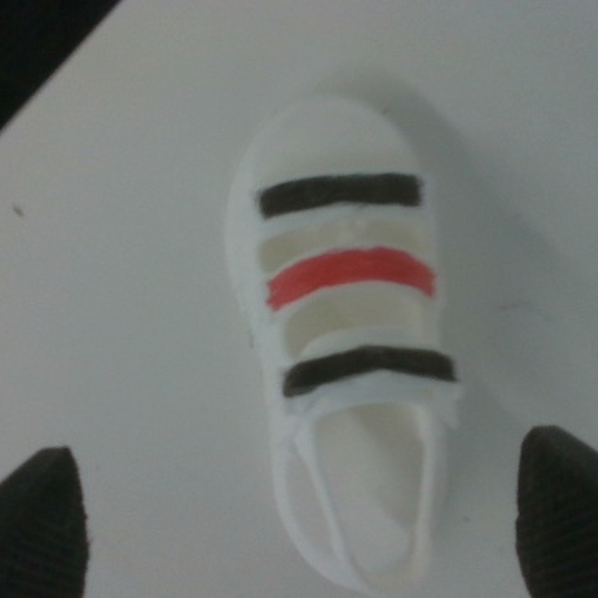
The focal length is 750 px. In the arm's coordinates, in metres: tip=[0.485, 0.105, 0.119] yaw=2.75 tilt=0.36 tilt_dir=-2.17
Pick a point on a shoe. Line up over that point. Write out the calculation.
Shoe: pixel (344, 348)
Going straight down, the gripper lands at: (283, 407)
Offset right in the picture ≈ 0.015 m
Offset up in the picture ≈ 0.015 m
Picture right, in the arm's axes = (cos(yaw), sin(yaw)) = (cos(2.75), sin(2.75)) = (-0.924, 0.382)
Picture up, in the arm's axes = (-sin(yaw), cos(yaw)) = (-0.382, -0.924)
Move = offset right × picture right + offset up × picture up = 0.015 × (-0.924, 0.382) + 0.015 × (-0.382, -0.924) = (-0.020, -0.008) m
New position = tip + move = (0.485, 0.105) + (-0.020, -0.008) = (0.465, 0.097) m
Distance to move = √((-0.020)² + (-0.008)²) = 0.022 m
Lined up already (within 0.02 m)? 0.022 ≥ 0.02, so no
